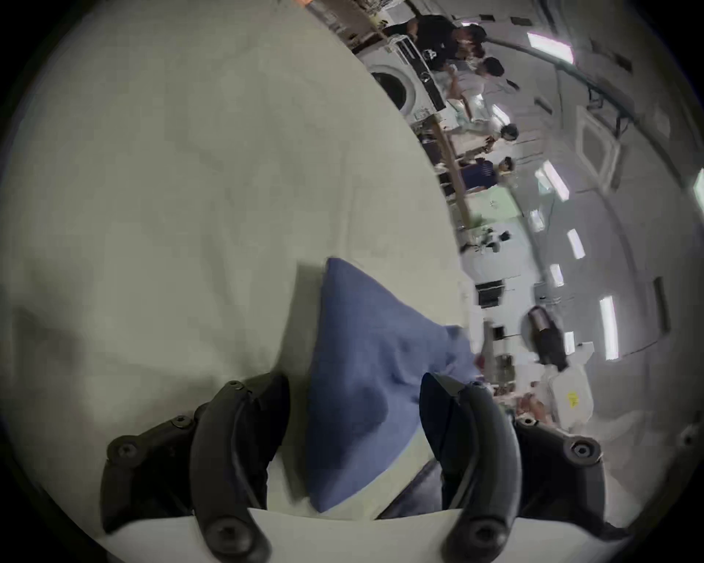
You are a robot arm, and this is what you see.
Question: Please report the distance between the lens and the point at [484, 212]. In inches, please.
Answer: Roughly 169.5 in from the viewpoint.

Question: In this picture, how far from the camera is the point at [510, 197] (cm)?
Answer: Somewhere near 408.4 cm.

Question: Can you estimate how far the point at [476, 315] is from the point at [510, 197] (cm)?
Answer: Somewhere around 536.5 cm.

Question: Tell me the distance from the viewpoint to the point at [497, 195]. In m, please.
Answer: Depth: 4.289 m.

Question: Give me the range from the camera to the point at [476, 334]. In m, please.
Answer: Maybe 0.732 m.

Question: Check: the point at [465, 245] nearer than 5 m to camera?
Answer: Yes.

